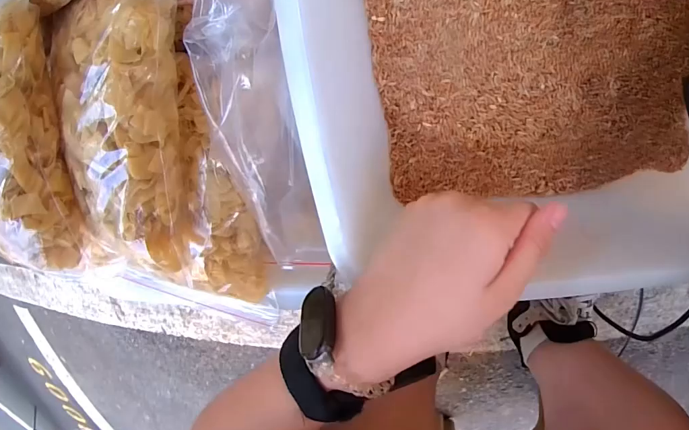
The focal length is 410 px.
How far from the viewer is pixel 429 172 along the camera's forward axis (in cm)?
29.9

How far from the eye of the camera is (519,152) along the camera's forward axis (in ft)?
0.883

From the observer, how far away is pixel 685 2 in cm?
18.2

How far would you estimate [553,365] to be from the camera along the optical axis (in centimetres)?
31.7

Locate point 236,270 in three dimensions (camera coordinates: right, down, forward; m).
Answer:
(-0.071, 0.035, 0.258)

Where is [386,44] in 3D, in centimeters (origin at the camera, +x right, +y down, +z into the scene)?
(2.4, -11.4, 26.2)

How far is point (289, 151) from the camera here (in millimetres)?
216

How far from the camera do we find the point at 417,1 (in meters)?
0.250

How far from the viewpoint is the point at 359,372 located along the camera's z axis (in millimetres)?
202

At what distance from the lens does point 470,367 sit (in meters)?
0.763

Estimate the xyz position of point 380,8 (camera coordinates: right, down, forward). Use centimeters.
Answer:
(1.7, -13.7, 25.3)

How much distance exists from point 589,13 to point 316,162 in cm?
21.2

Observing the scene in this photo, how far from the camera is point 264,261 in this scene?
0.882 ft
